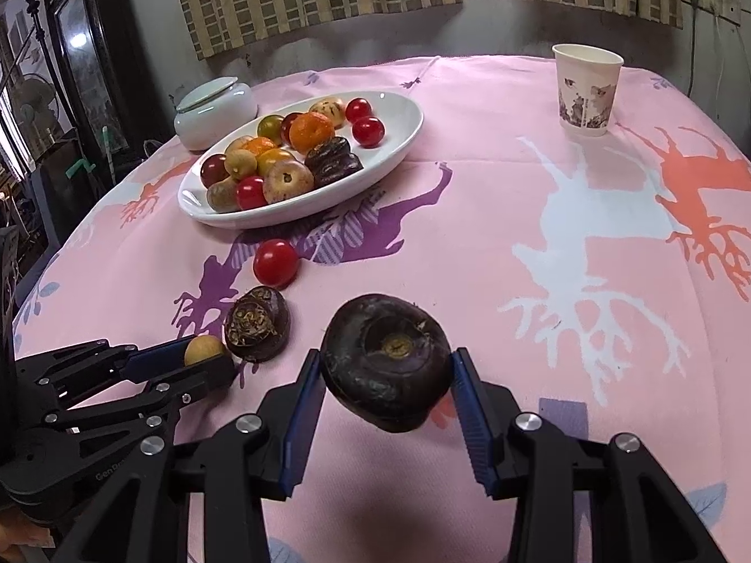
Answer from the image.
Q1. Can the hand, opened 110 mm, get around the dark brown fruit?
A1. Yep.

